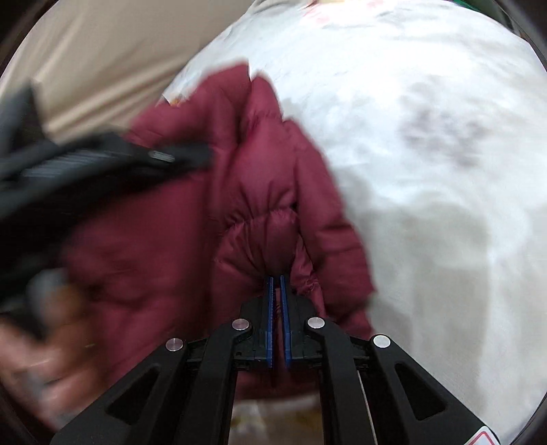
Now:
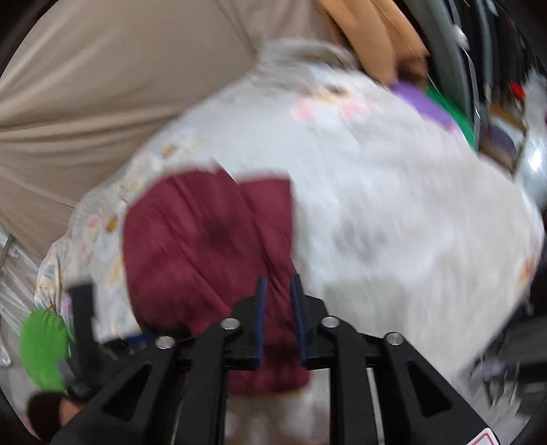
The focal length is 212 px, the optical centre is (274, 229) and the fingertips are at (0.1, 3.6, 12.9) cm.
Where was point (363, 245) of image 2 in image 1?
[454, 137]
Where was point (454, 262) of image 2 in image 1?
out of view
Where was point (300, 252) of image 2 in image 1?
[352, 164]
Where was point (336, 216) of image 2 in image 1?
[398, 102]
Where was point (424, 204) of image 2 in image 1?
[512, 84]
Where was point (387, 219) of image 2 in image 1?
[475, 102]
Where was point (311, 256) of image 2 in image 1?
[370, 168]
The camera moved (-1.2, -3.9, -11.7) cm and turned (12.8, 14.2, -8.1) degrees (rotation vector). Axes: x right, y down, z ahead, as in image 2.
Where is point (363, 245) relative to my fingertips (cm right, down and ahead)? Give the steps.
In image 1: (454, 137)
Lens distortion: too large to triangulate
Estimated depth ≈ 24.7 cm
Right of the camera ≈ 11.1 cm
Down from the camera ≈ 2.0 cm
Offset = (right, down, depth) − fingertips = (11.1, 2.0, 24.7) − (0.1, 3.6, 12.9) = (11.0, -1.6, 11.8) cm
Between the fingers? no
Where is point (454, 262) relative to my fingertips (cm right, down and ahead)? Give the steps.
In image 1: out of view, so can't triangulate
Estimated depth ≈ 18.0 cm
Right of the camera ≈ 21.3 cm
Down from the camera ≈ 3.9 cm
Offset = (right, down, depth) − fingertips = (21.3, 3.9, 18.0) − (0.1, 3.6, 12.9) = (21.2, 0.3, 5.1) cm
Between the fingers? no
